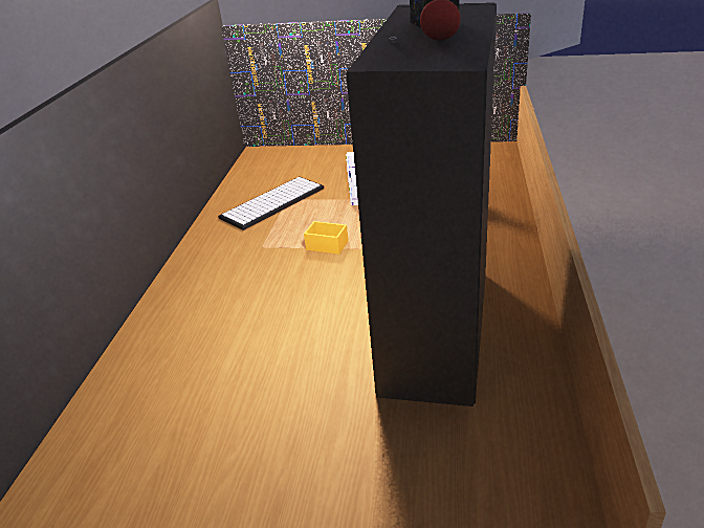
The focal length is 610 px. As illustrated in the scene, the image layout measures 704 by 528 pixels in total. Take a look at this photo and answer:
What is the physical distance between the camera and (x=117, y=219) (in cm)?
159.4

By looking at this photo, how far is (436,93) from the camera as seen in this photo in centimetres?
91.5

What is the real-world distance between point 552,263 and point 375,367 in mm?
589

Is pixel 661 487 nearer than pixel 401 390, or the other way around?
pixel 401 390

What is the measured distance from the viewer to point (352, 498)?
110.7 centimetres

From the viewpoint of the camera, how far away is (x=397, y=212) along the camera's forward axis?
104.4 cm

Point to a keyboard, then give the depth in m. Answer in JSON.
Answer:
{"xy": [270, 202], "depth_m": 2.073}

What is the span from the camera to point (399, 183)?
3.323 feet

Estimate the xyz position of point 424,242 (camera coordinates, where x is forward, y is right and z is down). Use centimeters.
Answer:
(106.5, 12.8, -3.8)

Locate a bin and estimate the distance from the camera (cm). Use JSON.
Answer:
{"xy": [326, 241], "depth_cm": 178.7}

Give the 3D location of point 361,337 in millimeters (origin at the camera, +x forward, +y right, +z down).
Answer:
(1475, 25, 178)

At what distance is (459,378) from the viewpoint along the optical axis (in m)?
1.225

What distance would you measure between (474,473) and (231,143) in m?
1.681

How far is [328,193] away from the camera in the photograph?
7.002ft

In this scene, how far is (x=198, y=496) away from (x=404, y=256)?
0.583m

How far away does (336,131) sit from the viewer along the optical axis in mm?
2459

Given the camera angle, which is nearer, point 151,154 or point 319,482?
point 319,482

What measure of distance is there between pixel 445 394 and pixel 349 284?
1.649 ft

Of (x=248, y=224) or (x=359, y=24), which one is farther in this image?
(x=359, y=24)
